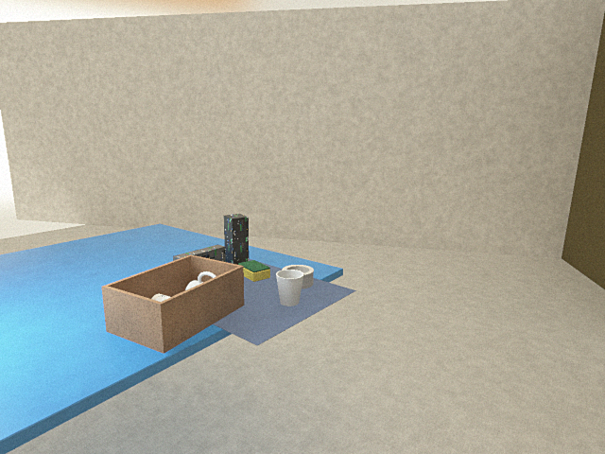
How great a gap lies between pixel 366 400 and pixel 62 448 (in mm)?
1308

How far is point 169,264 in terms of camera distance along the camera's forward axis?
3.733ft

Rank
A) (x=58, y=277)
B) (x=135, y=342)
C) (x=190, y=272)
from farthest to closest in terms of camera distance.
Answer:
(x=58, y=277) → (x=190, y=272) → (x=135, y=342)

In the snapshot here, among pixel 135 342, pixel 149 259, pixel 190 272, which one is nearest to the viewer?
pixel 135 342

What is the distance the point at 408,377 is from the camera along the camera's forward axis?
6.901 ft

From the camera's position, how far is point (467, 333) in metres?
2.585

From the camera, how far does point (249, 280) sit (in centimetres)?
135.0

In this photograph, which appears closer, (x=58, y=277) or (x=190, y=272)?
(x=190, y=272)

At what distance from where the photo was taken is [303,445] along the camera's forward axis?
163.5 cm

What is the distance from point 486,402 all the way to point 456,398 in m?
0.139

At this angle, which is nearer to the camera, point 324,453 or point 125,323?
point 125,323

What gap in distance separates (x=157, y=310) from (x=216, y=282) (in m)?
0.186

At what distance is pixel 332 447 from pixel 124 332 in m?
1.082

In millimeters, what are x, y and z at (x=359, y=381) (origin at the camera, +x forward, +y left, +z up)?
(2064, -296, -799)

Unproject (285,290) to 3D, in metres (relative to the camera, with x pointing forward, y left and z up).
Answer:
(1.139, 0.047, -0.182)

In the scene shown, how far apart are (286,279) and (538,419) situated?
1.497 meters

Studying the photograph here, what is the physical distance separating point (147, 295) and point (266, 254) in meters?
0.619

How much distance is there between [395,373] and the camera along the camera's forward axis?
214.3 centimetres

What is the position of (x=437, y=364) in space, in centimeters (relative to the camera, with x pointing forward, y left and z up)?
(222.9, -75.2, -76.8)

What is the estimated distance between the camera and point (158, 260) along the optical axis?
1541mm

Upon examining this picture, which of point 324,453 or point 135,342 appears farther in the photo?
point 324,453

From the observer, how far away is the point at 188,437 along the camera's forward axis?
5.477 feet

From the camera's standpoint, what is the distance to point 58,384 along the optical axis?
0.787 meters
